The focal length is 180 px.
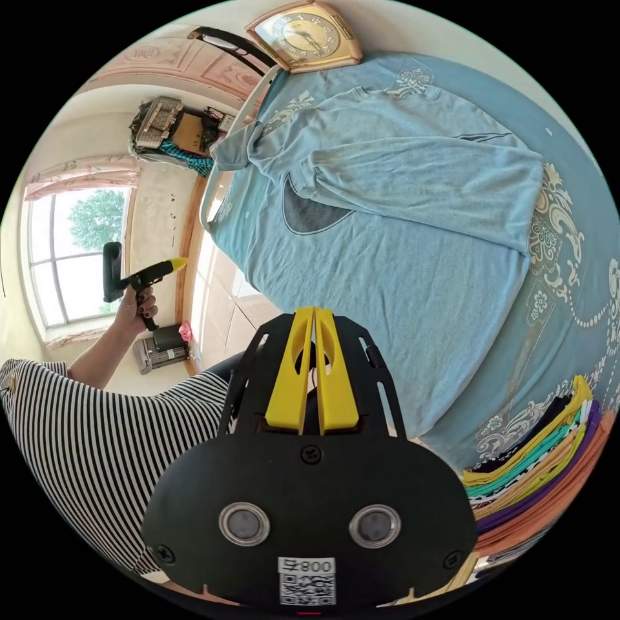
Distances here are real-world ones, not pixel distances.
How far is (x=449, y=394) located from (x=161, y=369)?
13.755 feet

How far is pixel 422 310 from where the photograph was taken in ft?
0.972

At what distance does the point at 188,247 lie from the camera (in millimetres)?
2399

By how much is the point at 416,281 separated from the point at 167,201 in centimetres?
299.6

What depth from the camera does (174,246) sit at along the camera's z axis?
2213 millimetres

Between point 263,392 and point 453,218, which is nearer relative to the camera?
point 263,392

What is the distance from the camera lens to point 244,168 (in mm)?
532

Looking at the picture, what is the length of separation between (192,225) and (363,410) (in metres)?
3.197

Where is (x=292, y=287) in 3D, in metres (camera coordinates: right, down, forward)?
(-0.050, -0.070, 0.466)

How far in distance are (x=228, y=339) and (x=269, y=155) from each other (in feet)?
5.835

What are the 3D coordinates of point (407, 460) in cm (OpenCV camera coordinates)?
(3.0, 4.5, 4.1)

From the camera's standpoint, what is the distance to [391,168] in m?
0.270

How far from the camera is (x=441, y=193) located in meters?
0.231

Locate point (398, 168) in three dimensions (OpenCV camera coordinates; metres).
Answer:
(0.170, -0.289, 0.262)

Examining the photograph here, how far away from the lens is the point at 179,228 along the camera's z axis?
6.911 feet

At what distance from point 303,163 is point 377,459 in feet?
1.767

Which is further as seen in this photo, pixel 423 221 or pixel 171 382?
pixel 171 382

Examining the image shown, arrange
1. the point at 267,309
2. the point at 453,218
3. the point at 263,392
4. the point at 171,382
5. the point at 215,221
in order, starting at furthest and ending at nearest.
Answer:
the point at 171,382, the point at 267,309, the point at 215,221, the point at 453,218, the point at 263,392

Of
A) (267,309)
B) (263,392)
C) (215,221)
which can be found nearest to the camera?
(263,392)

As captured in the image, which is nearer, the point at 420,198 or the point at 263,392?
the point at 263,392

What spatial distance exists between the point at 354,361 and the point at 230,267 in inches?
72.26

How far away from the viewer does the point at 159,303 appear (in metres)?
2.526

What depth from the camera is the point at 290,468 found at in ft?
0.132
